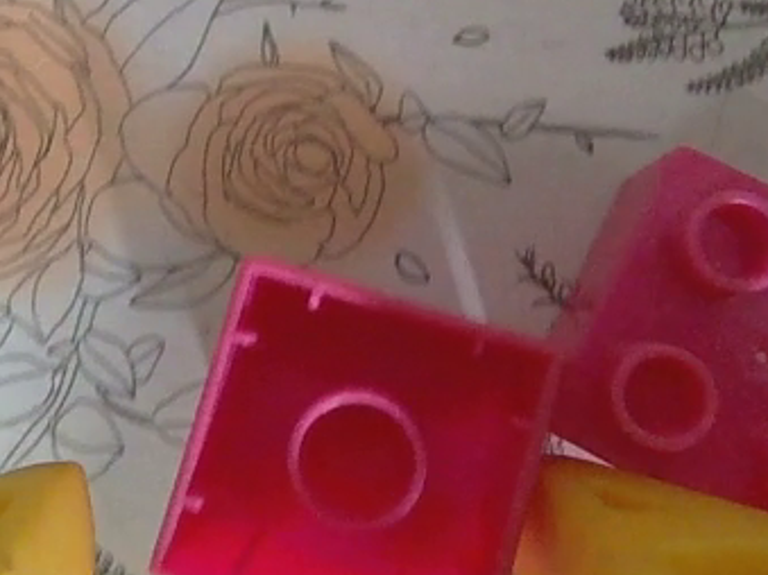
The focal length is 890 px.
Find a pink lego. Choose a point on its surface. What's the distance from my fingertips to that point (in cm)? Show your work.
Where the fingertips would meet: at (303, 505), depth ≈ 9.3 cm
Pink lego: at (359, 469), depth ≈ 8.5 cm
Forward = object depth - fingertip depth = 8.5 - 9.3 = -0.8 cm
Right of the fingertips ≈ 0.5 cm
Down from the fingertips ≈ -0.7 cm
Distance = sqrt(forward^2 + right^2 + down^2) = sqrt((-0.8)^2 + 0.5^2 + (-0.7)^2) = 1.2 cm
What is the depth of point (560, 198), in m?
0.107
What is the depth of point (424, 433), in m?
0.084
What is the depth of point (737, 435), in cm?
8.2
